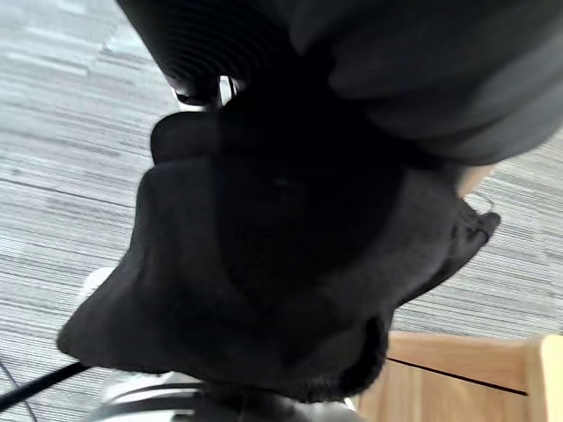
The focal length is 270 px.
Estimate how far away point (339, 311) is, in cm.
6.5
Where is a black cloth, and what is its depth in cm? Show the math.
Location: (286, 229)
Edge pixels: (196, 376), (364, 116)
Size in pixels = √((364 - 196)² + (376 - 116)²) = 310 px
True size ≈ 8.1 cm
Depth = focal length × true size / size in pixels = 270 × 8.1 / 310 = 7.1 cm
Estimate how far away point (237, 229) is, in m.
0.064
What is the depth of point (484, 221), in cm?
8.9
